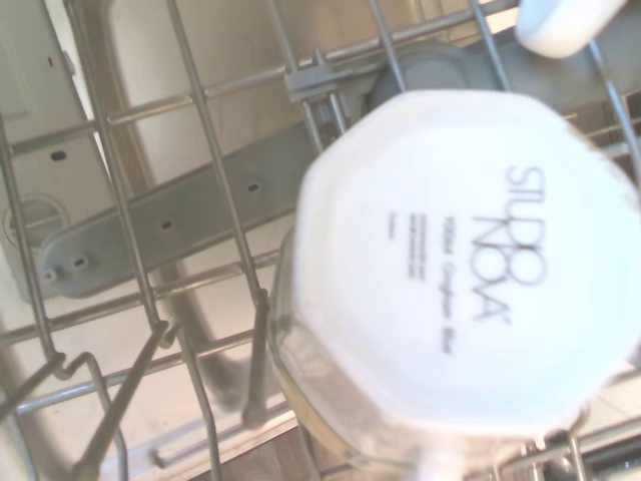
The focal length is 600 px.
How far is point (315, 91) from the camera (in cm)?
21.5
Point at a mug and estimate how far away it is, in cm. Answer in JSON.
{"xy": [461, 270], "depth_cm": 10.7}
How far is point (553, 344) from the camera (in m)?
0.101
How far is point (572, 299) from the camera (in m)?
0.103
